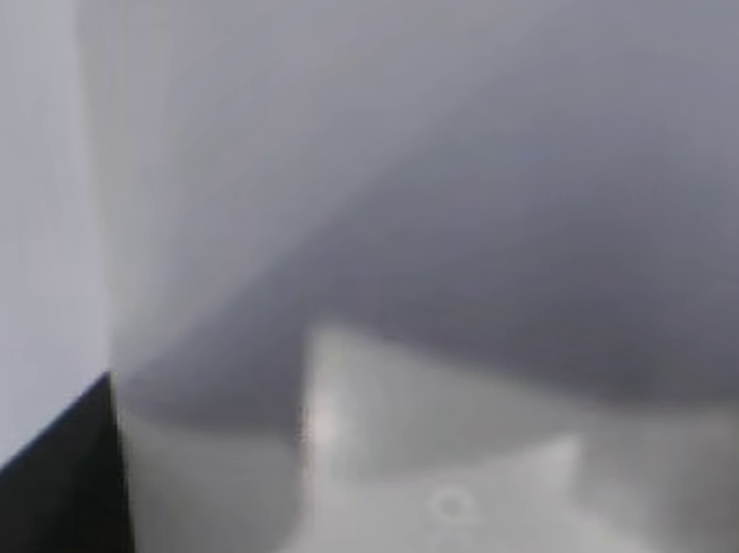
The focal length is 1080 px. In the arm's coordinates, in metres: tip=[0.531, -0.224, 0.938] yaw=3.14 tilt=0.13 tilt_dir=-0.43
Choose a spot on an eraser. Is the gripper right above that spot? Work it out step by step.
Eraser: pixel (454, 211)
Spot straight below the gripper: (448, 417)
Error right in the image ≈ 0.002 m
Error up in the image ≈ 0.029 m
Image right, in the arm's axes = (cos(yaw), sin(yaw)) = (cos(3.14), sin(3.14)) = (-1.000, 0.002)
Image up, in the arm's axes = (-sin(yaw), cos(yaw)) = (-0.002, -1.000)
Move = error right · image right + error up · image up = 0.002 · (-1.000, 0.002) + 0.029 · (-0.002, -1.000) = (-0.002, -0.029) m
Goal = tip + move = (0.531, -0.224) + (-0.002, -0.029) = (0.529, -0.253) m
Length of the move = √((-0.002)² + (-0.029)²) = 0.029 m
Lined up (within 0.02 m)? 0.029 ≥ 0.02, so no
